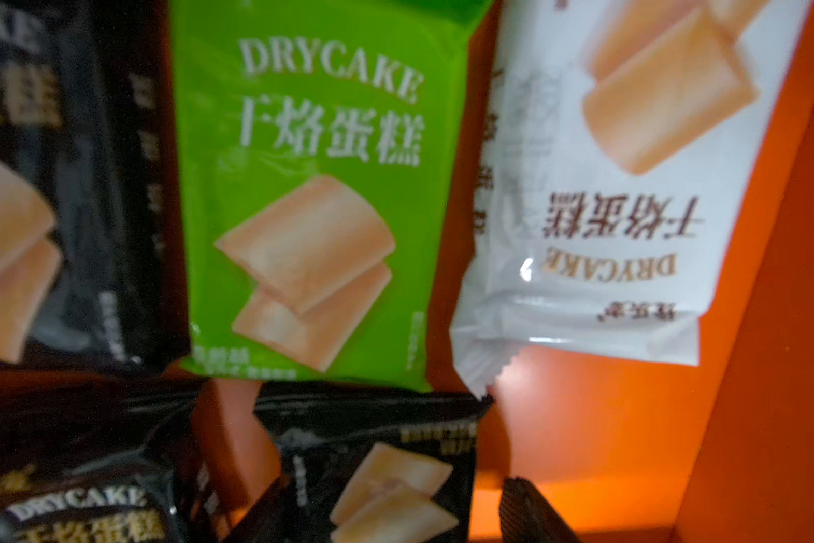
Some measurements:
EE-frame vertical error the green packet at [320, 92] (millimeters; count down as positive) ... -91
the white packet at [634, 89] lateral offset from jaws (millimeters; count right as positive) ... 35
lateral correction for the green packet at [320, 92] ... left
sideways move to the black cookie packet at [88, 502] (millimeters; use signs: + is right) ... -66
camera range to the white packet at [634, 89] (millimeters) ... 53
